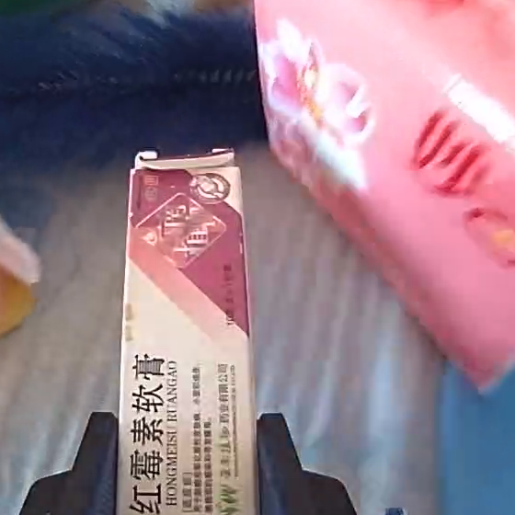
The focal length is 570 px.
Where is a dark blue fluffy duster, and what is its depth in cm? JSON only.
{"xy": [27, 96], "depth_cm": 17.0}
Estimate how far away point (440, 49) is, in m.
0.102
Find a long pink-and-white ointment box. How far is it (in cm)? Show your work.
Pixel: (186, 440)
Edge pixels: (121, 360), (249, 360)
Size in pixels = 249 − 121 = 128 px
Actual size ≈ 2.7 cm
Depth = focal length × actual size ÷ size in pixels = 570 × 2.7 ÷ 128 = 12.0 cm
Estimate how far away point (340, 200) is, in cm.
16.7
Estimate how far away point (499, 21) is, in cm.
10.2
